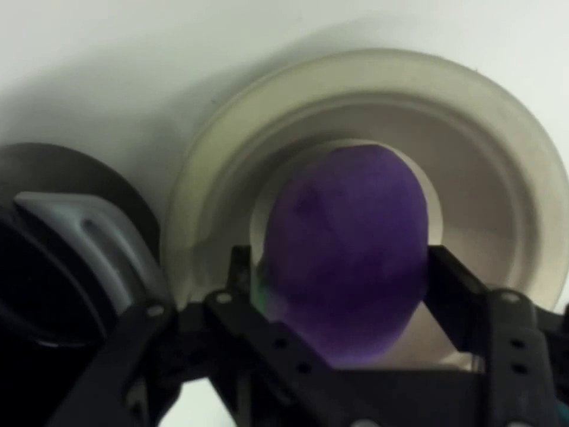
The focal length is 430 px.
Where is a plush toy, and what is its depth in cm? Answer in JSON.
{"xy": [347, 231], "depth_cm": 14.1}
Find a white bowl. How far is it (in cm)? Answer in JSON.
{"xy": [386, 74], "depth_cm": 14.5}
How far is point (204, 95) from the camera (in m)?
0.19
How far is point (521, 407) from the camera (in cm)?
7.4
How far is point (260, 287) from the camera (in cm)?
15.9
